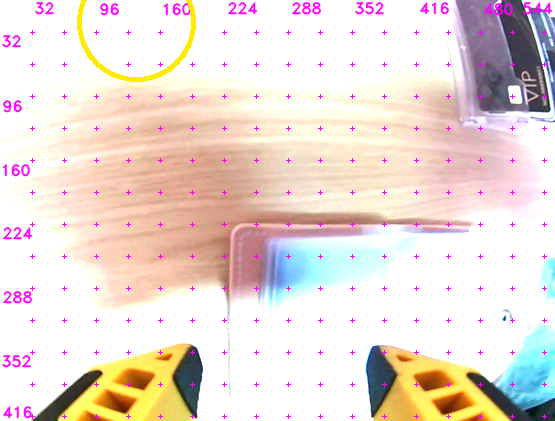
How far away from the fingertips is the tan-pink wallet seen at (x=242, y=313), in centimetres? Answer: Looks like 4.0 centimeters.
